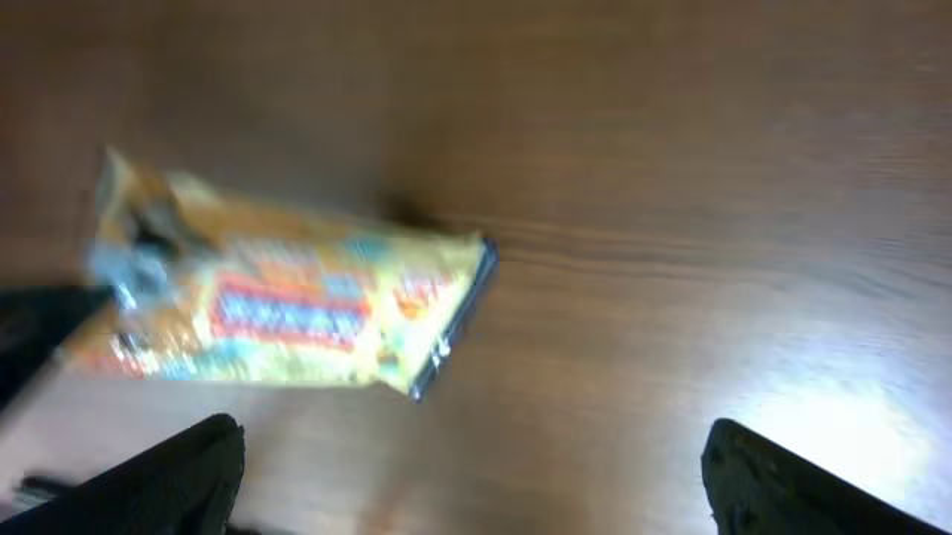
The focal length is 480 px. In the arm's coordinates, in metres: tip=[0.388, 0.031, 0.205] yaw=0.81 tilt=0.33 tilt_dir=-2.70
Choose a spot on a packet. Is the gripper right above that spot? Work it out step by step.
Packet: pixel (275, 296)
Where the gripper would land: (582, 218)
Offset right in the image: about -0.142 m
Offset up in the image: about -0.029 m
Image right, in the arm's axes = (cos(yaw), sin(yaw)) = (cos(0.81), sin(0.81)) = (0.689, 0.724)
Image up, in the arm's axes = (-sin(yaw), cos(yaw)) = (-0.724, 0.689)
Move = offset right * image right + offset up * image up = -0.142 * (0.689, 0.724) + (-0.029) * (-0.724, 0.689) = (-0.077, -0.123) m
Target = tip + move = (0.388, 0.031) + (-0.077, -0.123) = (0.311, -0.092) m
Distance to move = sqrt((-0.077)^2 + (-0.123)^2) = 0.145 m
Lined up (within 0.02 m)? 0.145 >= 0.02, so no
